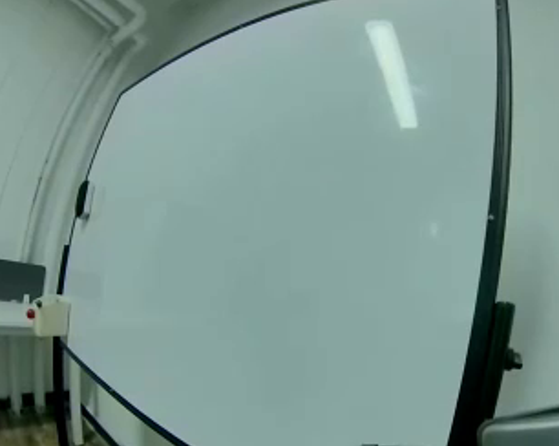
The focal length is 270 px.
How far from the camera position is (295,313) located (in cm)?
39.7

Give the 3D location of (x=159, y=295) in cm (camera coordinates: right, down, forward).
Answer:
(-26.8, 14.3, 61.6)

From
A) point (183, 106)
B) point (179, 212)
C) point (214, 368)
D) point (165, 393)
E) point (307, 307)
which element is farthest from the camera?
point (183, 106)

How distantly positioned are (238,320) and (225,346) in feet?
0.175

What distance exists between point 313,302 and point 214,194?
0.319m

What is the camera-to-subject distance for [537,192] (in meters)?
0.546

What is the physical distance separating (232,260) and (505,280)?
62.9 cm

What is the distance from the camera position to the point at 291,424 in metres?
0.342

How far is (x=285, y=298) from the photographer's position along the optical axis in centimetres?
41.4

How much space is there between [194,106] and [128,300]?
0.508 metres

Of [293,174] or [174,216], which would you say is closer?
[293,174]

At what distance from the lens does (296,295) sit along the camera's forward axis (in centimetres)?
40.5

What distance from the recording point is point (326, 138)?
47.5cm

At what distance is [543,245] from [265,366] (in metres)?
0.710

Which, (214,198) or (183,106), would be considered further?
(183,106)

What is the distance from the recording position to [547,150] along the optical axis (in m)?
0.567

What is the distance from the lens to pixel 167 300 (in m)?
0.594

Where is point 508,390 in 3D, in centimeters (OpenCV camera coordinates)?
(53.2, 37.7, 41.5)

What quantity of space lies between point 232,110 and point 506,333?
668 millimetres

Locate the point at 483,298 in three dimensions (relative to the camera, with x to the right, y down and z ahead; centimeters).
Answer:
(19.1, 6.3, 20.8)

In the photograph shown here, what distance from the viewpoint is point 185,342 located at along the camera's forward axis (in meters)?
0.526

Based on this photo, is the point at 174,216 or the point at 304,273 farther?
the point at 174,216

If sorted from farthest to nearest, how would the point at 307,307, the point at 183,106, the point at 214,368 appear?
the point at 183,106, the point at 214,368, the point at 307,307
